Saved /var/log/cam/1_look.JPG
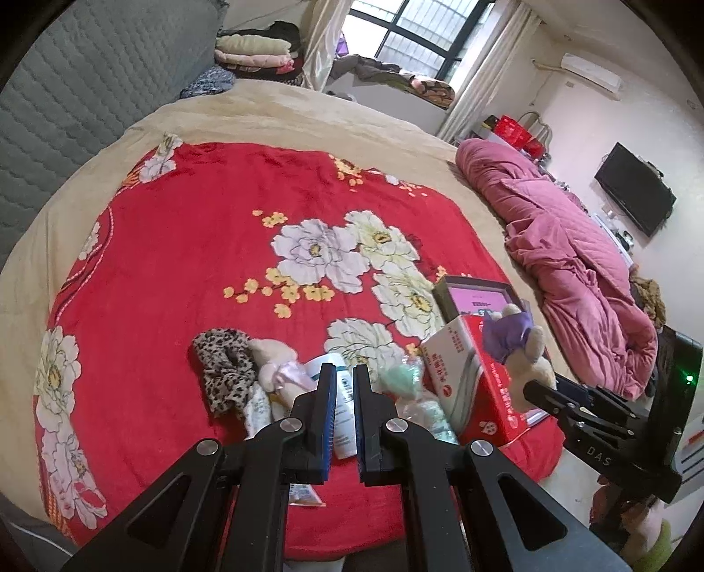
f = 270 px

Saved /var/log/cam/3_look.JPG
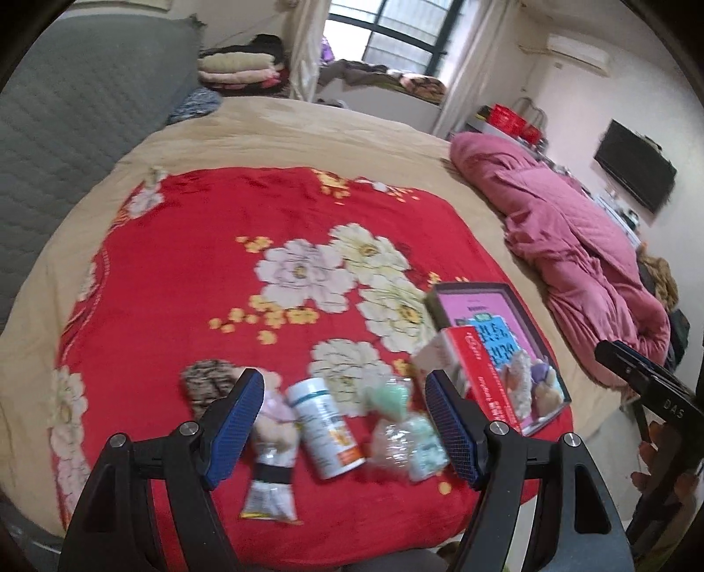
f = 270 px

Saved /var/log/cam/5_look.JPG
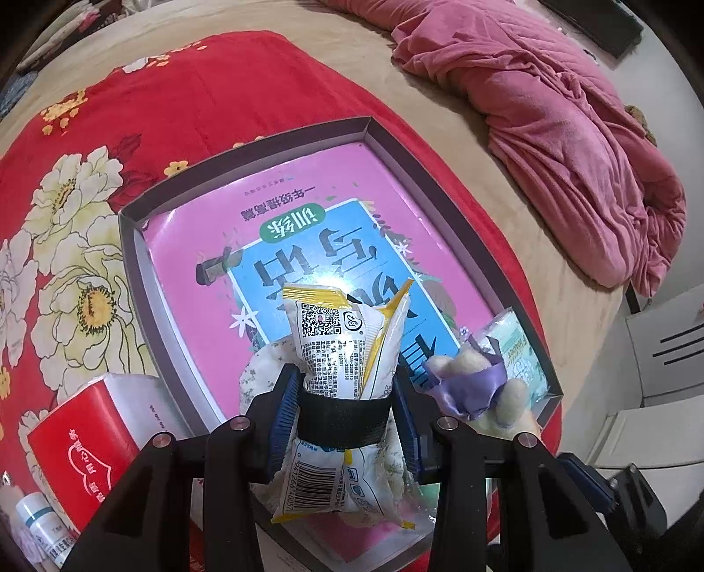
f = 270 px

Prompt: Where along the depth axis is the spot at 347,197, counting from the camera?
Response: 20.5 centimeters

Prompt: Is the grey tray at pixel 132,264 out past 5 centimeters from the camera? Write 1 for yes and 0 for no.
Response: 1

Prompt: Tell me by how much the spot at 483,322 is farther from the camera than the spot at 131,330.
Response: 6.1 centimeters

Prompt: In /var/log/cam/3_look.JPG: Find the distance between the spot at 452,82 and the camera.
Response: 209.2 centimeters

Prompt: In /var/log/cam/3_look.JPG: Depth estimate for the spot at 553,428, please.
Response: 34.7 centimeters

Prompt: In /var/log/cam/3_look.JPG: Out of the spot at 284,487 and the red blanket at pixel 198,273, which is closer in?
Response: the spot at 284,487

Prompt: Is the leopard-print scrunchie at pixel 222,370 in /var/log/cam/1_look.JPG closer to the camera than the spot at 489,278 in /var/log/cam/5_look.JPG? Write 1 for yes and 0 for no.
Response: 0

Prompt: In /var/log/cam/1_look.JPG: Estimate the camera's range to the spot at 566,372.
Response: 50.9 centimeters

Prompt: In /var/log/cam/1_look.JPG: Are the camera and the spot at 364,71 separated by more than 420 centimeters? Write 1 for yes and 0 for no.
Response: 0

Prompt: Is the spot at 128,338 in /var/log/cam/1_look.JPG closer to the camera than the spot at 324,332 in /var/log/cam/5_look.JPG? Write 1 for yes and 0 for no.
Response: 0

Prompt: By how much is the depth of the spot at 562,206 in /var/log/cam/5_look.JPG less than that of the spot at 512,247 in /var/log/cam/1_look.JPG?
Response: 53.0 centimeters

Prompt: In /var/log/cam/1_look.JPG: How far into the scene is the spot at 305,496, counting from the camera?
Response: 19.8 centimeters

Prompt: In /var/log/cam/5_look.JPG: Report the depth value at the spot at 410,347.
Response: 18.1 centimeters

